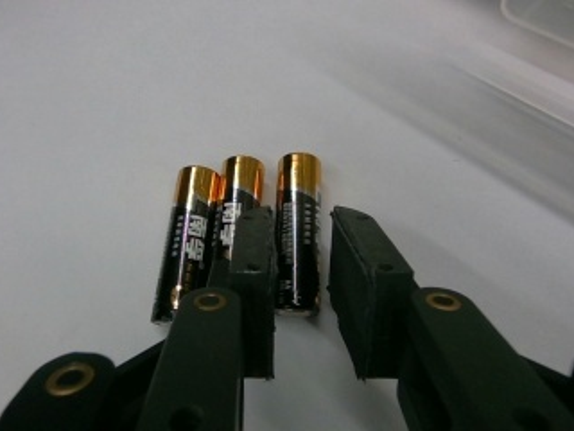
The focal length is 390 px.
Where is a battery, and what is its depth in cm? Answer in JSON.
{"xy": [298, 167], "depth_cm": 10.7}
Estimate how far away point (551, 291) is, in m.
0.11
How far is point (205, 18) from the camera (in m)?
0.17
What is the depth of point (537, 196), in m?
0.12
